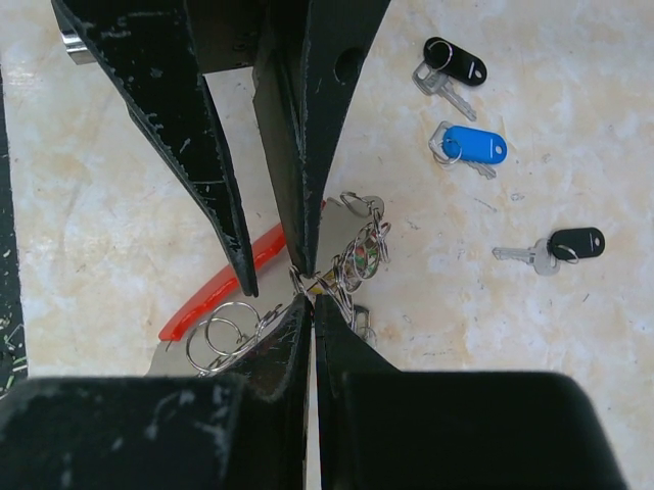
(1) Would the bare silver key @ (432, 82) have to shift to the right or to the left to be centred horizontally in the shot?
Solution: left
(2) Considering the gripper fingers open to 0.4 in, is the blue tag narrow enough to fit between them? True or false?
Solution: false
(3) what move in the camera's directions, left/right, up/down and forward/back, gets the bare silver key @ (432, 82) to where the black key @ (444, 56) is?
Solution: 0.3 in right, 0.6 in up and 0.2 in back
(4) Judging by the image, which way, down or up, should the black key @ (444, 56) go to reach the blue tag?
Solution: down
